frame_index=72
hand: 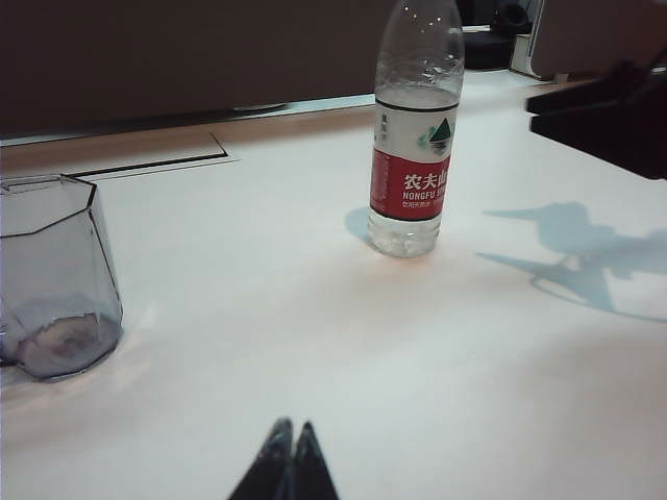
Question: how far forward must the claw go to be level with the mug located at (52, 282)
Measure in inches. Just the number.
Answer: 5.8

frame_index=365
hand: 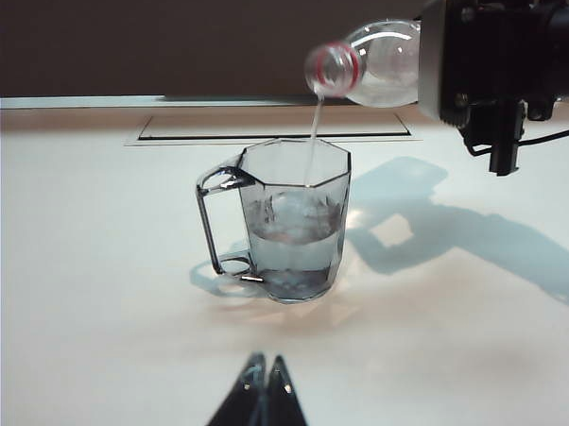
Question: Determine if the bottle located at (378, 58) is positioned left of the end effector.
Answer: No.

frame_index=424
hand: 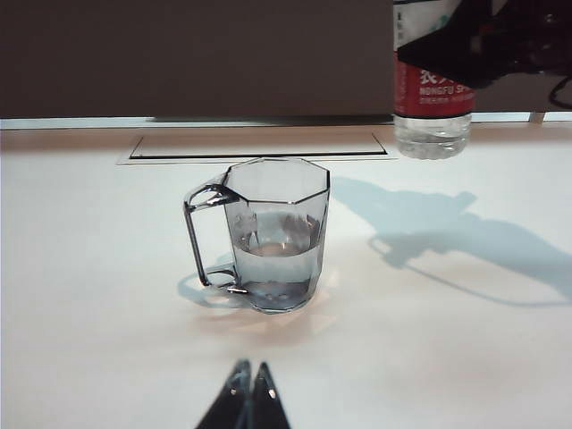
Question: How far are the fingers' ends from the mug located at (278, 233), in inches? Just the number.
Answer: 7.3

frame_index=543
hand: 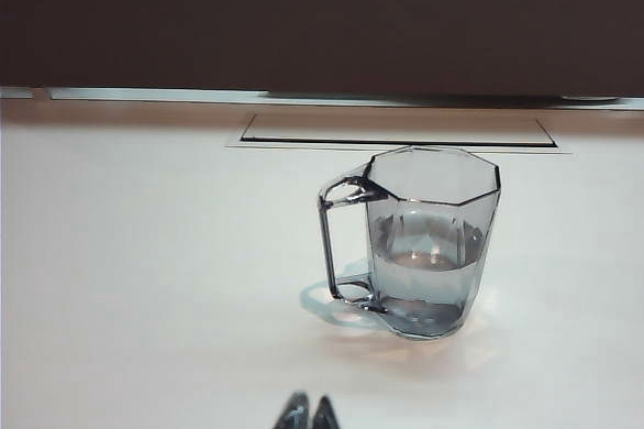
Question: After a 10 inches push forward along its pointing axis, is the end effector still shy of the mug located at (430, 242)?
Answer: No.

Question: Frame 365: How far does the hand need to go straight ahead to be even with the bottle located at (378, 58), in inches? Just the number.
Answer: 8.6

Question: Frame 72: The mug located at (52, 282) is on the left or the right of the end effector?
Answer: left

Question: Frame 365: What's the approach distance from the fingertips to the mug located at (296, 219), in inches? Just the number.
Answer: 6.8

